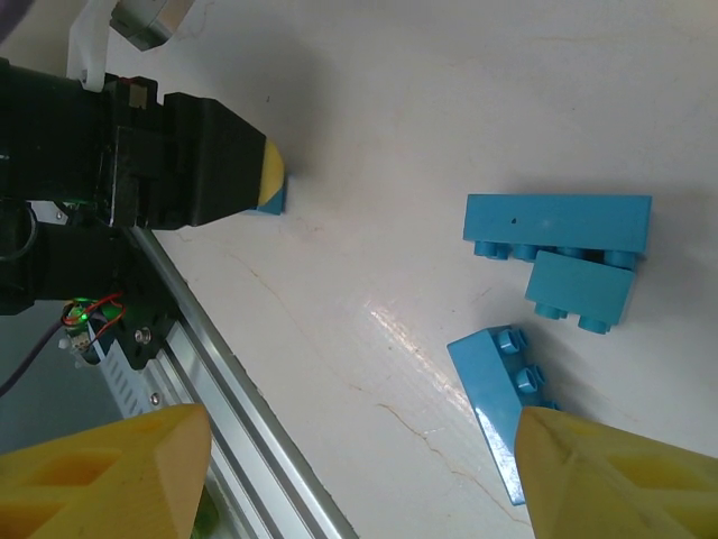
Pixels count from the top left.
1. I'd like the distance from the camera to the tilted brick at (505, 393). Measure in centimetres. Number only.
16.5
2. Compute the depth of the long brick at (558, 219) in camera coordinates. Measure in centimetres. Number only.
15.9
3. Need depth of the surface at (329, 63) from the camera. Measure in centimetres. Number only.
26.9
